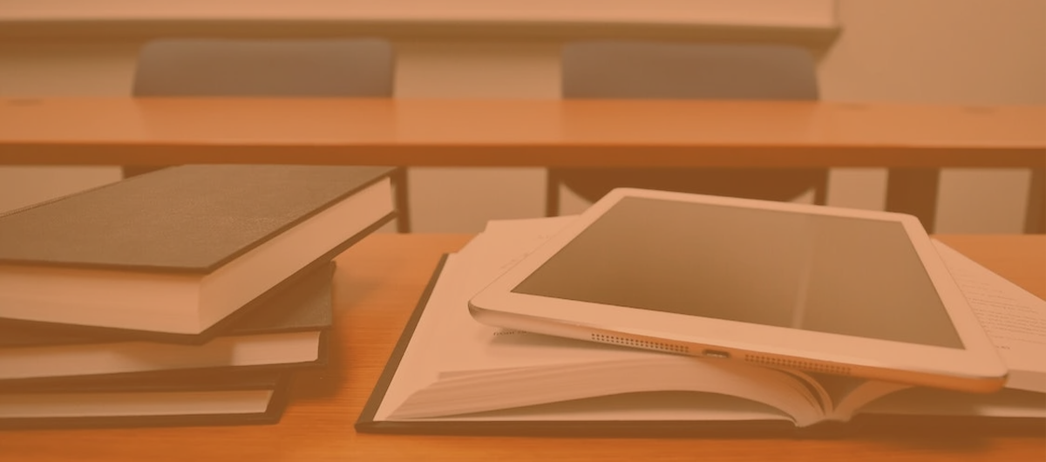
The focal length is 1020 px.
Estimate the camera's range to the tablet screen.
14.1 inches.

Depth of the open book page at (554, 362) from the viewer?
12.3 inches.

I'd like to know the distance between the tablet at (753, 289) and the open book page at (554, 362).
2.9 inches.

